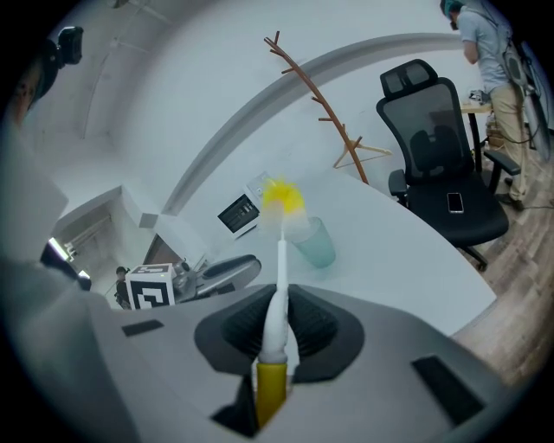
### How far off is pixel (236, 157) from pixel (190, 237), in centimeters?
Approx. 117.2 cm

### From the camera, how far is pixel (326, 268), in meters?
Approx. 0.268 m

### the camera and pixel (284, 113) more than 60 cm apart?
Yes

